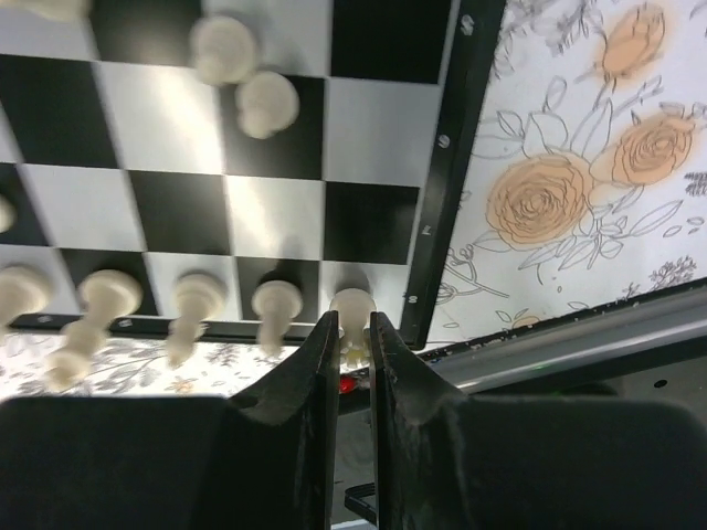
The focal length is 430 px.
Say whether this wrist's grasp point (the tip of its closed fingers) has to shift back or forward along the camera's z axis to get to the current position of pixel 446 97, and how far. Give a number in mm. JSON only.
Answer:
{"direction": "back", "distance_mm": 25}

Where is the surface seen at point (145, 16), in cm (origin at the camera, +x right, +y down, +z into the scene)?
(-5.5, -6.5, 11.0)

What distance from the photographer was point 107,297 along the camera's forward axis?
15.4 centimetres

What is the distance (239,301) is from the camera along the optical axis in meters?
0.170

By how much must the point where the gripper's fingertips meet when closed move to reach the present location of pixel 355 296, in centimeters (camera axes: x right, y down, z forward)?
(0.1, -1.0, 0.9)

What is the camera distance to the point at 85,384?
0.224 m

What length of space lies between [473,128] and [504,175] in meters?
0.033

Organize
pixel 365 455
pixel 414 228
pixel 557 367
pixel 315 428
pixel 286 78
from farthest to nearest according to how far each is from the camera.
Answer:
pixel 365 455 > pixel 557 367 > pixel 414 228 > pixel 286 78 > pixel 315 428

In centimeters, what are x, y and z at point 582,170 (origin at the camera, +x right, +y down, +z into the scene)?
(8.2, -3.6, 15.6)

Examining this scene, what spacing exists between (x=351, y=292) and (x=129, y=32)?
10.3cm

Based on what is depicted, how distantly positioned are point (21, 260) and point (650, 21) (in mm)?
222

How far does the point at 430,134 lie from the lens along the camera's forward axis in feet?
0.429

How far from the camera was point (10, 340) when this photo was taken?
0.667ft

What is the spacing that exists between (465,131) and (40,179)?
0.135 meters

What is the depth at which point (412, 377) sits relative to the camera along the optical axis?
0.294 feet

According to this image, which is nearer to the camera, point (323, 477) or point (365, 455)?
point (323, 477)

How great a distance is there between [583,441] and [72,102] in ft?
0.483

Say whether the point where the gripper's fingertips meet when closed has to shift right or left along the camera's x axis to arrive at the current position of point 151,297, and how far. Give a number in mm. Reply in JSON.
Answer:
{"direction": "left", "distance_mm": 78}

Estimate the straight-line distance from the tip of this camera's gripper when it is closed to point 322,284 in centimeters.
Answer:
2.4

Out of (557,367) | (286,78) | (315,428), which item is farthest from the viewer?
(557,367)

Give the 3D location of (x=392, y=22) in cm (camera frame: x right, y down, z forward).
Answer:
(0.9, -6.5, 11.3)

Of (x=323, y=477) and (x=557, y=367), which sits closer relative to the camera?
(x=323, y=477)

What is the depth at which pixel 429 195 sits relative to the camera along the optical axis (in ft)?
0.471

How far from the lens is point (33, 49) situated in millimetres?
114

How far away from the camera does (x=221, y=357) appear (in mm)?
212

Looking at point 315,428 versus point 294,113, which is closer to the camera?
point 315,428

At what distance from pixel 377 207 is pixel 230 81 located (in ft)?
0.192
